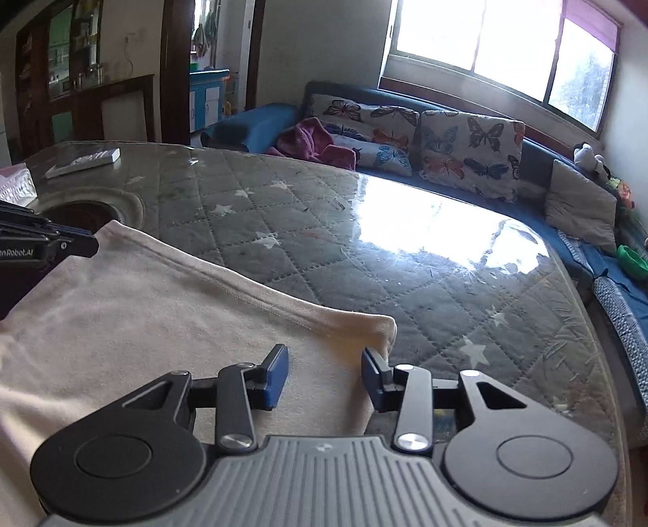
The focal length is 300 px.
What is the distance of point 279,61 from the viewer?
4.853ft

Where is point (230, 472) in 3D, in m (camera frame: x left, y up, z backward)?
(0.018, -0.037, -0.047)

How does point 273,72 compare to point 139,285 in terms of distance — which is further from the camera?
point 273,72

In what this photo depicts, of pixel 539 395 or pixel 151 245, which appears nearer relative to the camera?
pixel 539 395

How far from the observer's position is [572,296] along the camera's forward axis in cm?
26.3

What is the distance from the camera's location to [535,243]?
34.6 cm

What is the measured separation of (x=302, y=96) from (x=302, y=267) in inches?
69.74

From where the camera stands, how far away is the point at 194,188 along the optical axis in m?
0.326

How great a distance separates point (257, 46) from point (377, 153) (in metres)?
1.097

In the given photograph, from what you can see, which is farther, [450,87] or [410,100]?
[450,87]

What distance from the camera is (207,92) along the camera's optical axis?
8.171 feet

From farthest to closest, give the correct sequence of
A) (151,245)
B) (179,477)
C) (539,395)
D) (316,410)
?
(151,245) > (539,395) > (316,410) > (179,477)

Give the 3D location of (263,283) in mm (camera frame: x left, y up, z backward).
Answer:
(46, -2, -219)

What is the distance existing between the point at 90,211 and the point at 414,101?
165.0 centimetres

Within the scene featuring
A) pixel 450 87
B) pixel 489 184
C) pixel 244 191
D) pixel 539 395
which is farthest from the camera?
pixel 450 87

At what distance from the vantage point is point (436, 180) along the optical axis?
136.1 centimetres

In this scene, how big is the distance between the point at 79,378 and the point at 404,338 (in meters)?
0.214

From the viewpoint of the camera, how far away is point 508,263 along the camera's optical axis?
0.290 metres

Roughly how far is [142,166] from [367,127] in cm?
131.1

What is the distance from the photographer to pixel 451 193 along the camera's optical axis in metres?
1.326

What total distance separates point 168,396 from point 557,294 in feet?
1.171

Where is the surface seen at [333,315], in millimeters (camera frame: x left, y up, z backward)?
(-5, -22, -191)

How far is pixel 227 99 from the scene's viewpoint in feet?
10.386
